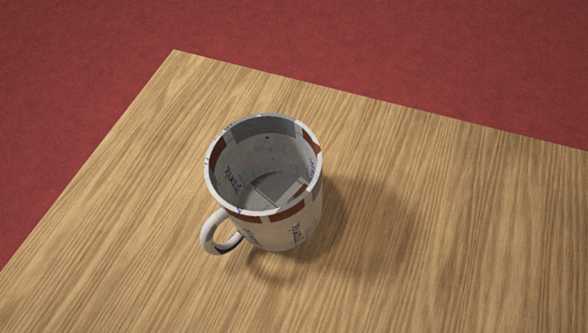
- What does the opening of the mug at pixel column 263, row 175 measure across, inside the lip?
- 0.086 metres
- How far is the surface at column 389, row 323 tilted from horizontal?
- 0°
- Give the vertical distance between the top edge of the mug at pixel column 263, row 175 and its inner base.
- 0.093 metres
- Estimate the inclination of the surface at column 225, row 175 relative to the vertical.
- 1°
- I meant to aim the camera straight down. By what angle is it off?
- 30°
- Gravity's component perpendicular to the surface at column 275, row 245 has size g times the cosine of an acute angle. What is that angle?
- 88°
